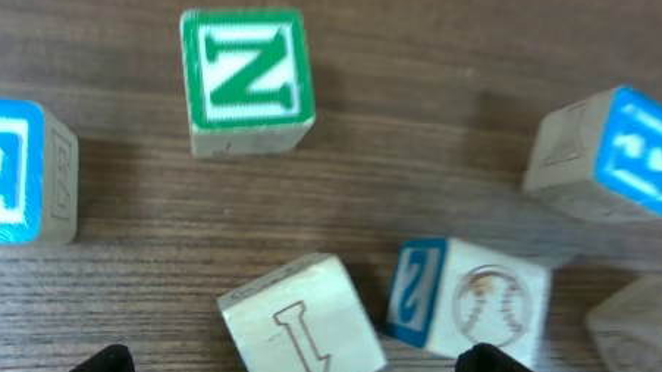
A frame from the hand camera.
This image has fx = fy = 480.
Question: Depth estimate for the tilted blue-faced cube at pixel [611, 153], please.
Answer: 13.6cm

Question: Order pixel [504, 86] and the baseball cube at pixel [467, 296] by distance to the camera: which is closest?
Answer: the baseball cube at pixel [467, 296]

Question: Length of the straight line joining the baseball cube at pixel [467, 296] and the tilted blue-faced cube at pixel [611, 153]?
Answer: 5.8cm

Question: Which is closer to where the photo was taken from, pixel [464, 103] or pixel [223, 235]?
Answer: pixel [223, 235]

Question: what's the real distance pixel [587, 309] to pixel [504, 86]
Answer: 8.2cm

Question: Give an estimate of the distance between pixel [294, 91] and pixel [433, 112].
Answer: 6.3cm

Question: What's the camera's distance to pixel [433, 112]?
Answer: 16.2cm

